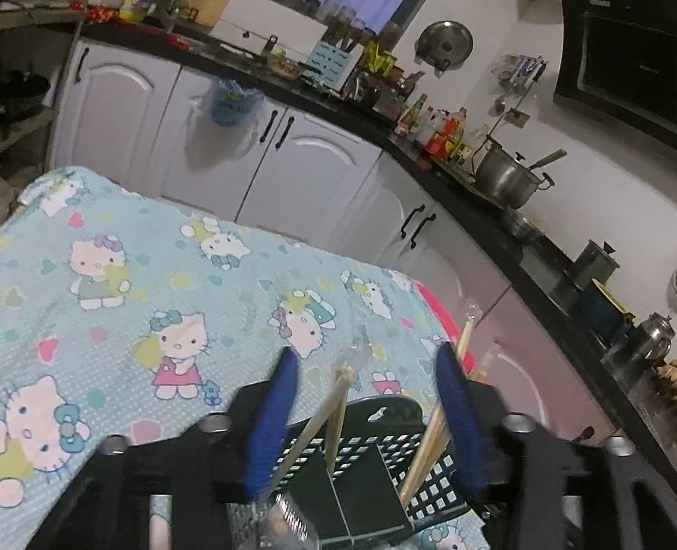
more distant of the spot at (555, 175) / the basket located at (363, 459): spot at (555, 175)
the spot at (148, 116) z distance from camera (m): 1.02
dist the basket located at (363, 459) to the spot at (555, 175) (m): 1.40
